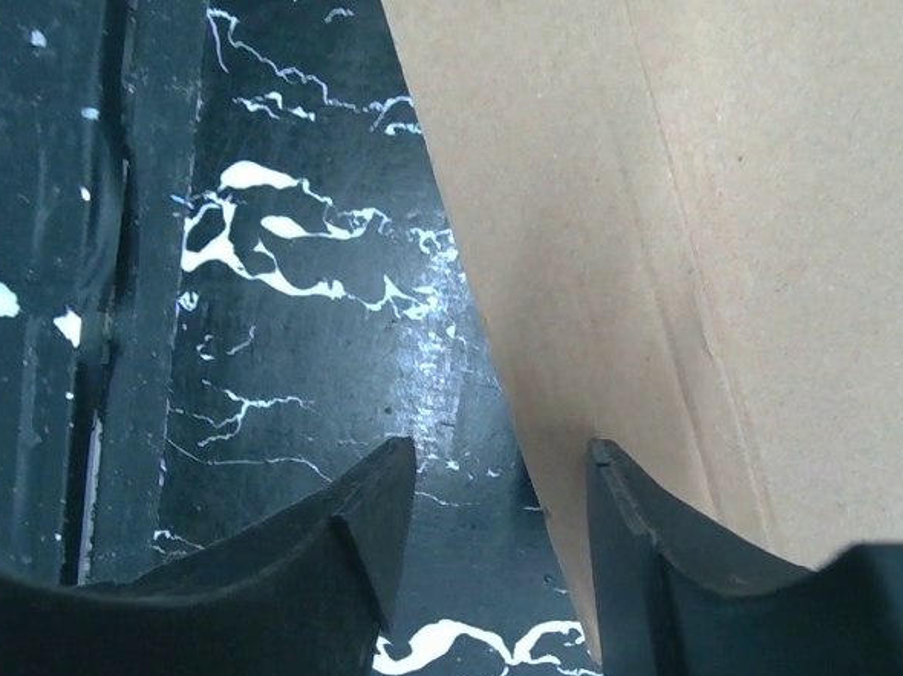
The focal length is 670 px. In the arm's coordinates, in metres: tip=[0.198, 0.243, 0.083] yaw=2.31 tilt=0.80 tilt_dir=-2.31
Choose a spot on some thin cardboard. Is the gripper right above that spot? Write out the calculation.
Thin cardboard: at (766, 184)
Spot straight below the gripper: (524, 411)
Error right in the picture ≈ 0.064 m
Error up in the picture ≈ 0.062 m
Picture right, in the arm's axes = (cos(yaw), sin(yaw)) = (cos(2.31), sin(2.31)) = (-0.674, 0.739)
Picture up, in the arm's axes = (-sin(yaw), cos(yaw)) = (-0.739, -0.674)
Move = error right × picture right + error up × picture up = 0.064 × (-0.674, 0.739) + 0.062 × (-0.739, -0.674) = (-0.089, 0.006) m
Target = tip + move = (0.198, 0.243) + (-0.089, 0.006) = (0.109, 0.249) m
Distance to move = √((-0.089)² + 0.006²) = 0.089 m
Lined up (within 0.02 m)? 0.089 ≥ 0.02, so no
